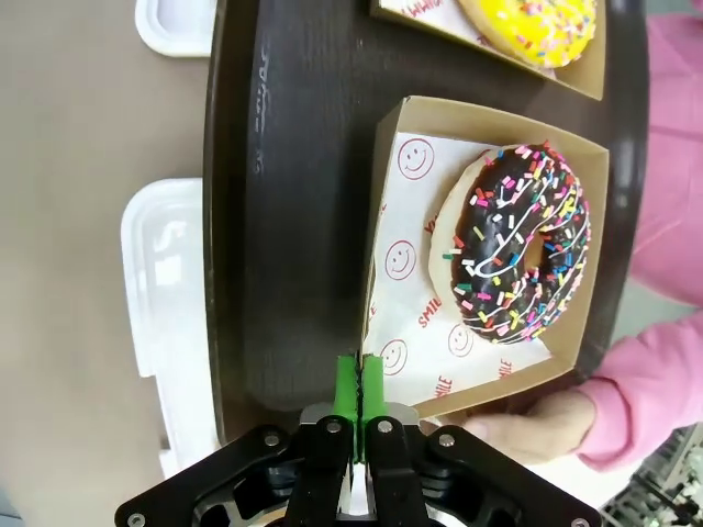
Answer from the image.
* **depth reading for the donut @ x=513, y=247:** 161 mm
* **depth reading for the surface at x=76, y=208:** 292 mm
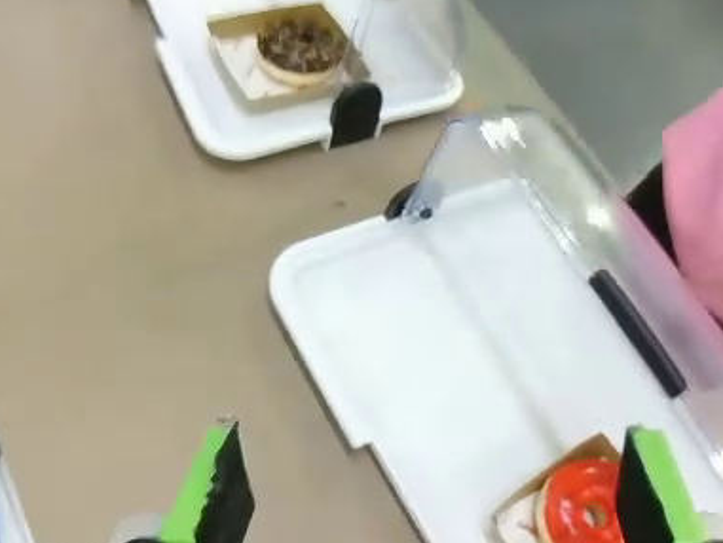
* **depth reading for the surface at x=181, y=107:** 673 mm
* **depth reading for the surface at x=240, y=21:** 713 mm
